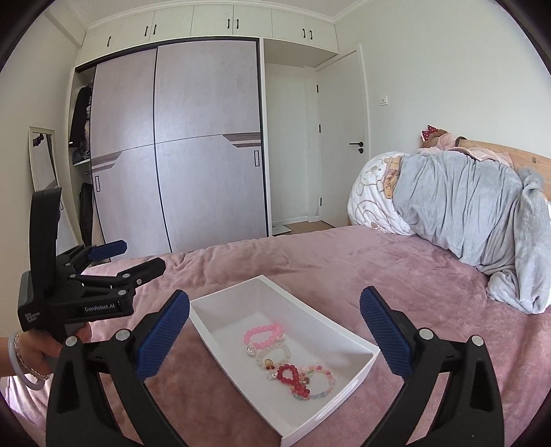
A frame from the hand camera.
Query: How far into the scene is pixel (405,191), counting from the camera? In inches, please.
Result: Its depth is about 29.9 in.
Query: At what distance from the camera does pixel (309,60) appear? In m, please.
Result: About 1.928 m from the camera.
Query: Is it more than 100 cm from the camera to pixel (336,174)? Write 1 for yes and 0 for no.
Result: 1
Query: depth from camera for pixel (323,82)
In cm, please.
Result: About 209.0 cm from the camera.
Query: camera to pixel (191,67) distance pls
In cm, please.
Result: It's 130.1 cm away.
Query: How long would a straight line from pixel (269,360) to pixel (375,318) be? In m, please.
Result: approx 0.320 m
